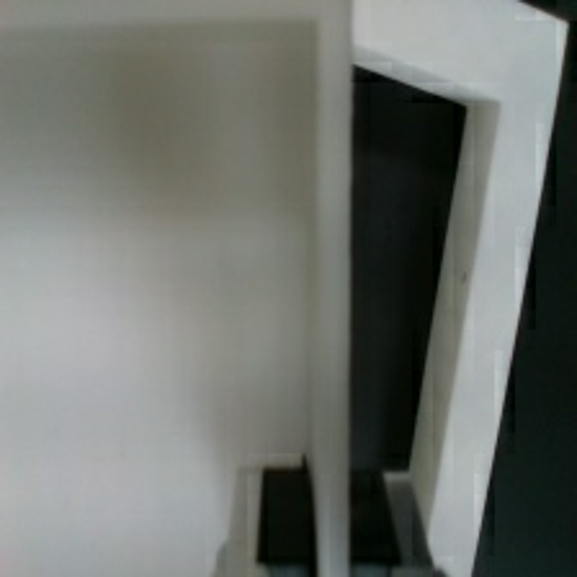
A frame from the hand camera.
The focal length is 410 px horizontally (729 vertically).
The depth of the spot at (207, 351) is 93 millimeters.
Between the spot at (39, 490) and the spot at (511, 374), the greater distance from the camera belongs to the spot at (511, 374).
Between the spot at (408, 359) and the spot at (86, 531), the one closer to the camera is the spot at (86, 531).
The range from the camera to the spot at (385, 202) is 177 millimeters.
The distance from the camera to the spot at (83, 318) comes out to 93 millimeters.
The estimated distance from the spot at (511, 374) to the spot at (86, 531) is 172 millimeters.
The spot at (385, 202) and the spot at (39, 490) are 137 millimeters apart.
